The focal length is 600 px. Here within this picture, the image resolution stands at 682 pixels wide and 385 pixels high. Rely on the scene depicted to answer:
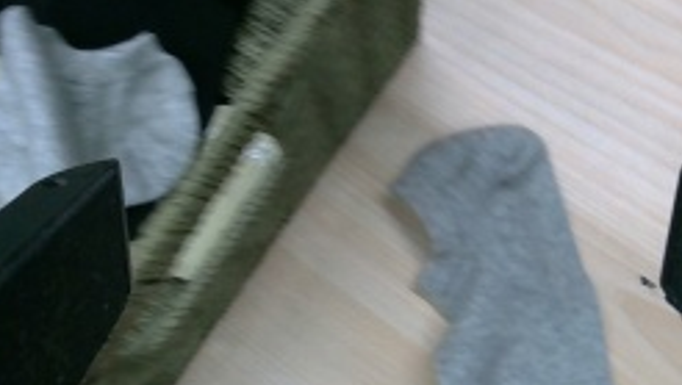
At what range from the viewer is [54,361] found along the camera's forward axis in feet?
0.238

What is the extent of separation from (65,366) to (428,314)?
19.8cm

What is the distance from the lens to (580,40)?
0.872 ft

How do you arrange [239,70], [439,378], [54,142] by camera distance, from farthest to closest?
[239,70]
[439,378]
[54,142]

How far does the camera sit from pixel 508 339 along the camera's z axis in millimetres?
252

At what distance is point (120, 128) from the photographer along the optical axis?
245mm

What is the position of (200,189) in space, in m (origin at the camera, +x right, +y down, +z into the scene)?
(-0.036, -0.001, 0.157)

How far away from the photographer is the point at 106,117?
0.792 feet

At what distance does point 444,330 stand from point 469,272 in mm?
26

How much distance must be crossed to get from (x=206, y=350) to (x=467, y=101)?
0.520ft

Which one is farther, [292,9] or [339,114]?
[292,9]

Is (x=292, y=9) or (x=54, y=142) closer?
(x=54, y=142)

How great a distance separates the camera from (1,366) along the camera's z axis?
62 mm

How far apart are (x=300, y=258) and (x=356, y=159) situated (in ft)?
0.165

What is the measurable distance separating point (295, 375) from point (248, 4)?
0.551 ft

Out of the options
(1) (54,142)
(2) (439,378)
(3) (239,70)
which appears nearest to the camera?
(1) (54,142)

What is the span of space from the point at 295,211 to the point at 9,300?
0.201 m

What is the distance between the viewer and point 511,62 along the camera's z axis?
0.268 m

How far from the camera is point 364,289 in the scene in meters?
0.263

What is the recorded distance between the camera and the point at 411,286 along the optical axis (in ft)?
0.855

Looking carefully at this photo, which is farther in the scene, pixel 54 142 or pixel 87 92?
pixel 87 92

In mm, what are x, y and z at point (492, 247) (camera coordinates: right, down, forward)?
(64, 23, 256)

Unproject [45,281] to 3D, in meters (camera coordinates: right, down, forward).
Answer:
(-0.034, 0.010, 0.069)
